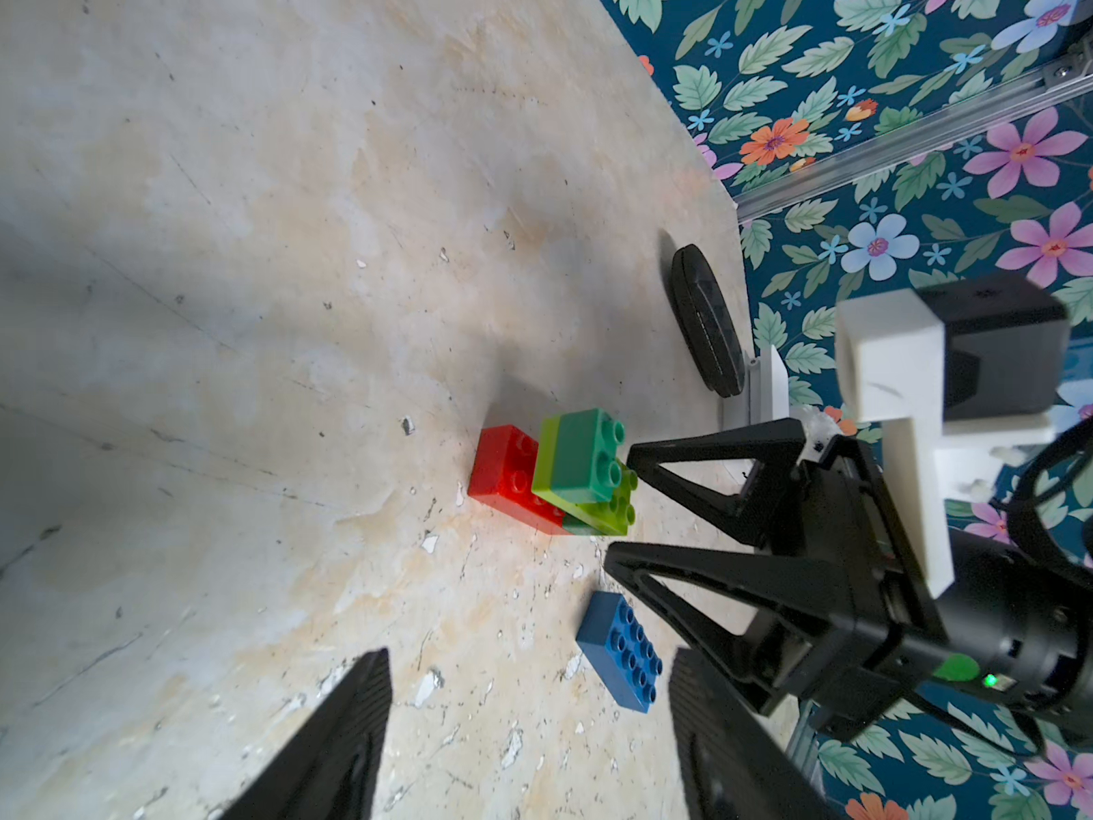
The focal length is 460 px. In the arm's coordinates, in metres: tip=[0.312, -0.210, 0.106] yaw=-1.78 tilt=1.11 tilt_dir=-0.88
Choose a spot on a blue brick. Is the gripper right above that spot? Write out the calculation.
Blue brick: pixel (613, 641)
Going straight down, the gripper lands at: (319, 633)
Offset right in the image ≈ 0.154 m
Offset up in the image ≈ -0.017 m
Image right, in the arm's axes = (cos(yaw), sin(yaw)) = (cos(-1.78), sin(-1.78)) = (-0.208, -0.978)
Image up, in the arm's axes = (-sin(yaw), cos(yaw)) = (0.978, -0.208)
Move = offset right × image right + offset up × image up = 0.154 × (-0.208, -0.978) + (-0.017) × (0.978, -0.208) = (-0.049, -0.147) m
New position = tip + move = (0.312, -0.210) + (-0.049, -0.147) = (0.263, -0.357) m
Length of the move = √((-0.049)² + (-0.147)²) = 0.155 m
Lined up (within 0.02 m)? 0.155 ≥ 0.02, so no
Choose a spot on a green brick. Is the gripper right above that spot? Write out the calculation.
Green brick: pixel (576, 473)
Going straight down, the gripper lands at: (319, 633)
Offset right in the image ≈ 0.065 m
Offset up in the image ≈ 0.052 m
Image right, in the arm's axes = (cos(yaw), sin(yaw)) = (cos(-1.78), sin(-1.78)) = (-0.208, -0.978)
Image up, in the arm's axes = (-sin(yaw), cos(yaw)) = (0.978, -0.208)
Move = offset right × image right + offset up × image up = 0.065 × (-0.208, -0.978) + 0.052 × (0.978, -0.208) = (0.037, -0.074) m
New position = tip + move = (0.312, -0.210) + (0.037, -0.074) = (0.349, -0.284) m
Length of the move = √(0.037² + (-0.074)²) = 0.083 m
Lined up (within 0.02 m)? 0.083 ≥ 0.02, so no
